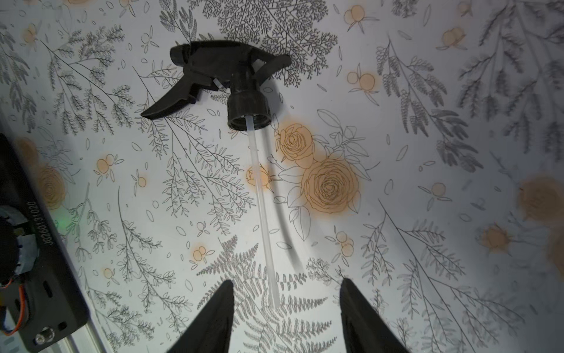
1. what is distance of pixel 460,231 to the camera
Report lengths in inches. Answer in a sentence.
The camera sees pixel 460,231 at a depth of 5.5 inches.
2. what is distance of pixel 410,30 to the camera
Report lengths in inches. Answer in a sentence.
The camera sees pixel 410,30 at a depth of 5.5 inches.
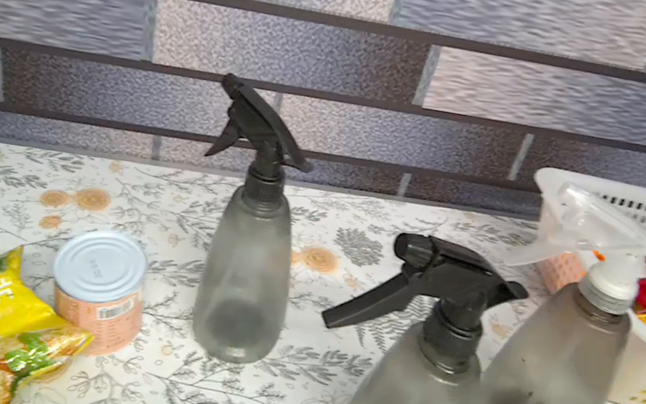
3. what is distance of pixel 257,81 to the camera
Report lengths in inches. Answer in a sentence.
The camera sees pixel 257,81 at a depth of 25.3 inches.
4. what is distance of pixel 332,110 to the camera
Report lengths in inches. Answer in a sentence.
The camera sees pixel 332,110 at a depth of 27.0 inches.
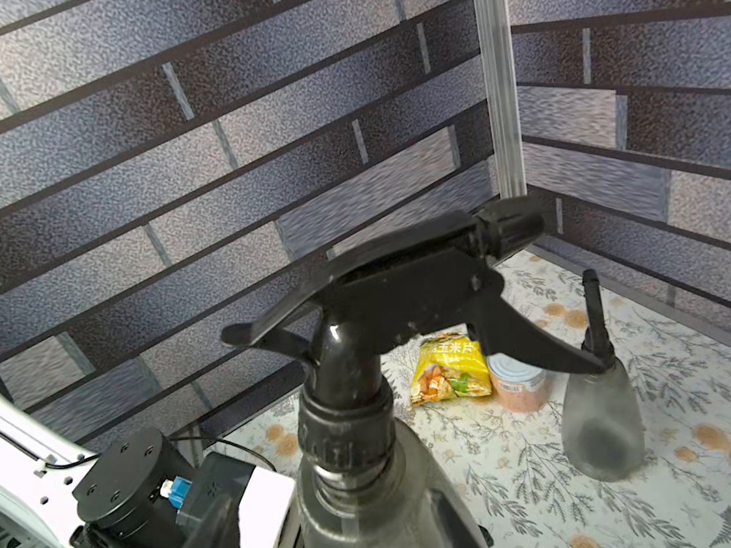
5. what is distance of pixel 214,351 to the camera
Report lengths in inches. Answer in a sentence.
The camera sees pixel 214,351 at a depth of 28.8 inches.
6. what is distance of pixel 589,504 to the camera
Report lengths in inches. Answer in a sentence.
The camera sees pixel 589,504 at a depth of 20.4 inches.
